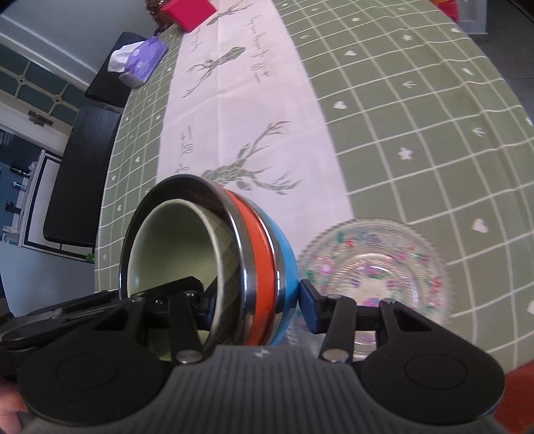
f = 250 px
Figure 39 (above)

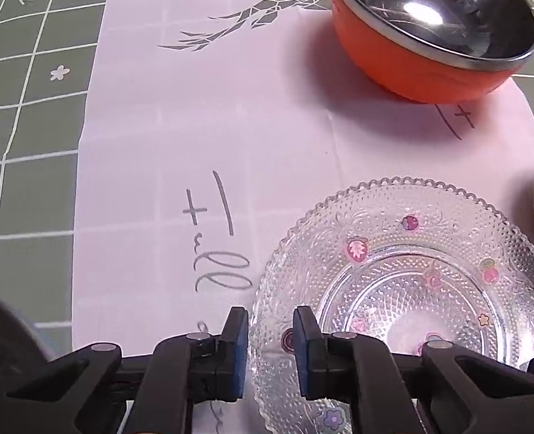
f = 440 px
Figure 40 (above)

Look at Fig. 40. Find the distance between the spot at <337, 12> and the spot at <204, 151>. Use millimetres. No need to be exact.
107 millimetres.
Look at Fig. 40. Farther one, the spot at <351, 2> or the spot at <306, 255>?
The spot at <351, 2>.
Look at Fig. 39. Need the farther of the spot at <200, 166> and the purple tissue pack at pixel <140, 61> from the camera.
The purple tissue pack at pixel <140, 61>.
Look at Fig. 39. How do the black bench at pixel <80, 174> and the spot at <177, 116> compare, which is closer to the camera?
The spot at <177, 116>.
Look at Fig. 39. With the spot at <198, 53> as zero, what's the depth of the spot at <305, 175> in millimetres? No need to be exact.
-221 millimetres.
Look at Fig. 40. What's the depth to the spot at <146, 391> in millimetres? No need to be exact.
74 millimetres.
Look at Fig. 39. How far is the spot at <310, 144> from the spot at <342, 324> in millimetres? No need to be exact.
247 millimetres.
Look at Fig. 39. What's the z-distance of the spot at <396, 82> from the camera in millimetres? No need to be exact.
247 millimetres.
